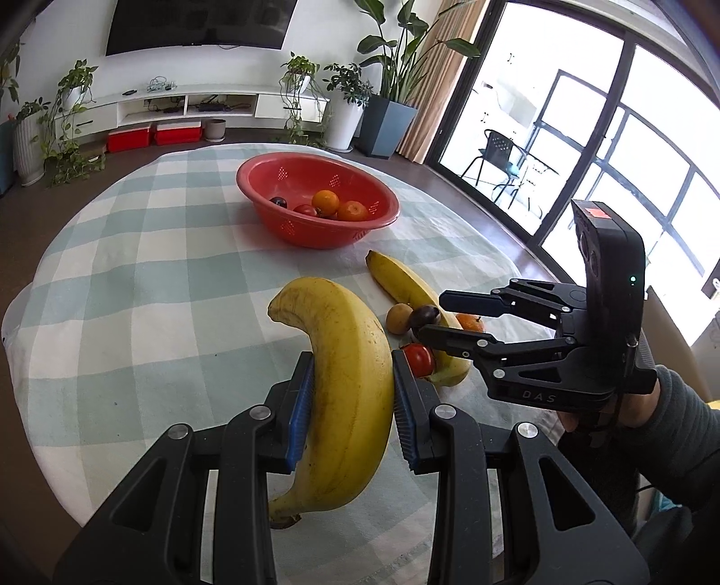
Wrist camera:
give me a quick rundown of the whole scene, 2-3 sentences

A black gripper is holding a banana over a table with a checked cloth, while a second gripper on the right, held by a person, has a small dark round item at its jaws. Another banana and some small round produce are on the table, and a red bowl with more fruit sits further back. Behind it is a living room with potted plants, a white low cabinet and large glass doors.

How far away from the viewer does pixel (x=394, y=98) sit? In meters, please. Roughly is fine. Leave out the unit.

1.89

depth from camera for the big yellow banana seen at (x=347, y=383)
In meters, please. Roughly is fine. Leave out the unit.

0.09

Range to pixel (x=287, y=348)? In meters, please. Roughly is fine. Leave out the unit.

0.21

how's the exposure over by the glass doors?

The area outside the glass doors is very bright and partly washed out.

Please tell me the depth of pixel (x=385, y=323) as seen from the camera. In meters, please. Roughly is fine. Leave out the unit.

0.25

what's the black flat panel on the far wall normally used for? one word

Watching

